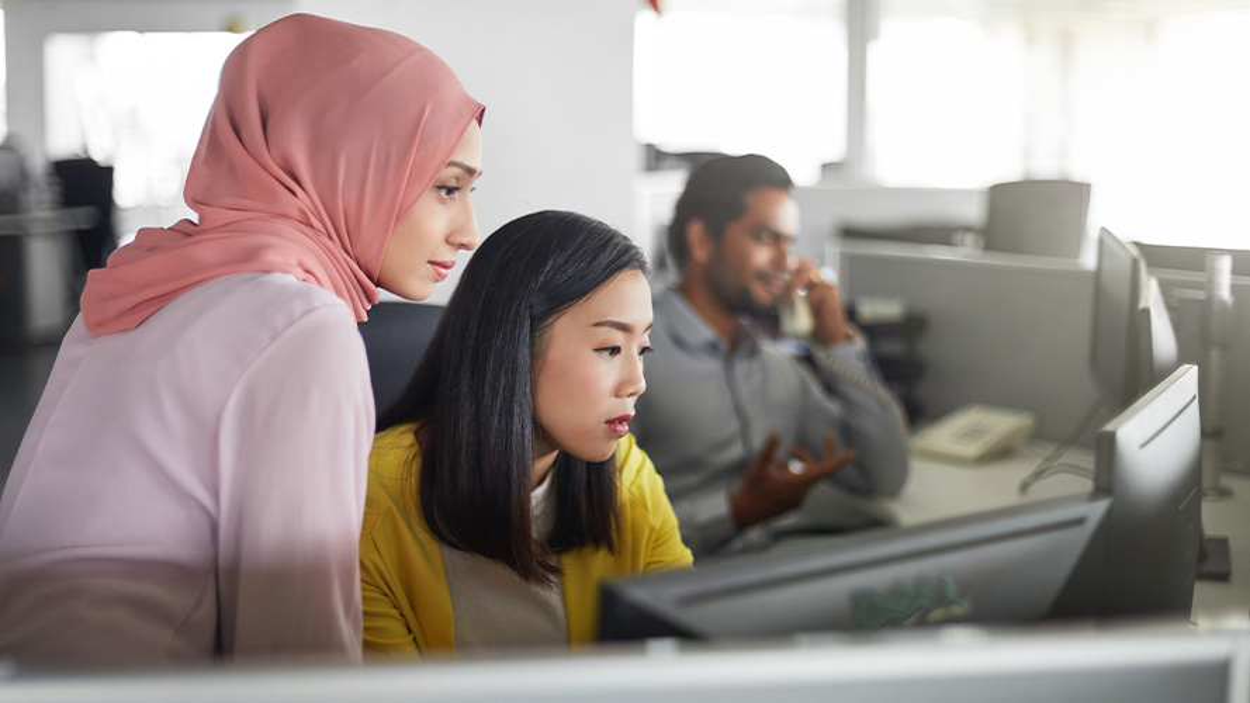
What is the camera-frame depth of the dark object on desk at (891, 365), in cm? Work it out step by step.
Edge pixels: (861, 298), (923, 419)
Real size parallel to the image plane ≈ 27.4 cm
Apparent size = √((923 - 861)² + (419 - 298)²) = 136 px
Focal length ≈ 980 px
Depth = focal length × real size / apparent size = 980 × 27.4 / 136 = 197.4 cm
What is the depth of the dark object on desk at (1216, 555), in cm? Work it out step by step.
Edge pixels: (1214, 535), (1214, 581)
Real size parallel to the image plane ≈ 4.7 cm
Apparent size = 581 - 535 = 46 px
Depth = focal length × real size / apparent size = 980 × 4.7 / 46 = 100.1 cm
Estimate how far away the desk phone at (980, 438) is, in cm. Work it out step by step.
Edge pixels: (912, 435), (1032, 435)
Real size parallel to the image plane ≈ 19.7 cm
Apparent size = 1032 - 912 = 120 px
Depth = focal length × real size / apparent size = 980 × 19.7 / 120 = 160.9 cm
